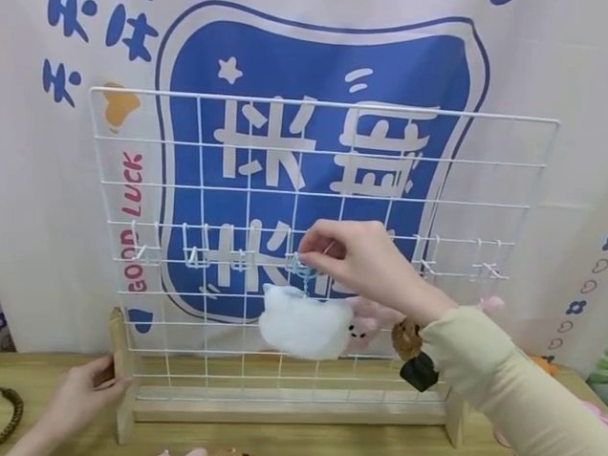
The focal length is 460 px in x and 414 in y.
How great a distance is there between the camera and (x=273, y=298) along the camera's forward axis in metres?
0.492

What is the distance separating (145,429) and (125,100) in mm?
466

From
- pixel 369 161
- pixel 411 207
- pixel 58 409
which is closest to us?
pixel 58 409

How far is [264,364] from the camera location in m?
0.608

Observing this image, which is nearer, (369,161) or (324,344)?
(324,344)

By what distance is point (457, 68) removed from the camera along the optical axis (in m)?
0.555

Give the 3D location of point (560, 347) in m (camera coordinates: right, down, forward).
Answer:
(0.448, 0.232, 0.800)

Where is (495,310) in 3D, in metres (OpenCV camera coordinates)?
(0.225, 0.108, 0.539)

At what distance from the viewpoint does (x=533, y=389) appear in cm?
33.5

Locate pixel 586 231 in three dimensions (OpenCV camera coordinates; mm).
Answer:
(410, 7, 683)

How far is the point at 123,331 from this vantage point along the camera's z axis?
541 mm

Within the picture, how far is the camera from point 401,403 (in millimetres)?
643

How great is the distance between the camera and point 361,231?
0.416 metres

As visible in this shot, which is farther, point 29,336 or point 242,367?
point 29,336

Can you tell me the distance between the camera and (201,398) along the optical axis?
616mm

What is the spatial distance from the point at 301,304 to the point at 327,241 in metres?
0.081

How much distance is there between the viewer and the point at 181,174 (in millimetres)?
596

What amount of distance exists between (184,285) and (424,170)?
0.385 metres

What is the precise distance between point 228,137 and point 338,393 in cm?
41.3

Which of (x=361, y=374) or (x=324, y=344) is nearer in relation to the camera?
(x=324, y=344)

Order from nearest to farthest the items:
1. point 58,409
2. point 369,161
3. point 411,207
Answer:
point 58,409 → point 369,161 → point 411,207

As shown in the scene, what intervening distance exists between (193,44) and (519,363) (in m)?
0.484

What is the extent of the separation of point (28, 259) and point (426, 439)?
2.055 feet
